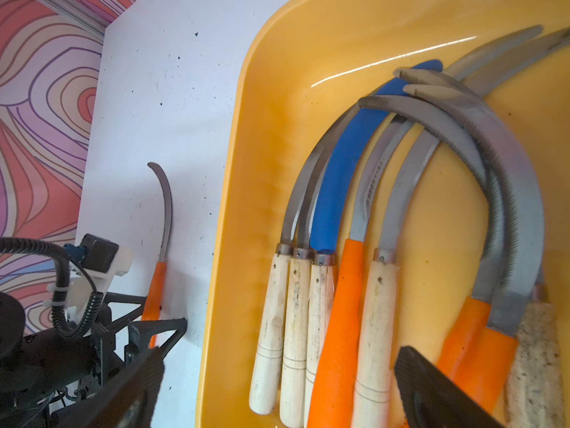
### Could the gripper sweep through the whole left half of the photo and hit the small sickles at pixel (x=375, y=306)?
no

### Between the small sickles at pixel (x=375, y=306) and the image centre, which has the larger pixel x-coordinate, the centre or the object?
the object

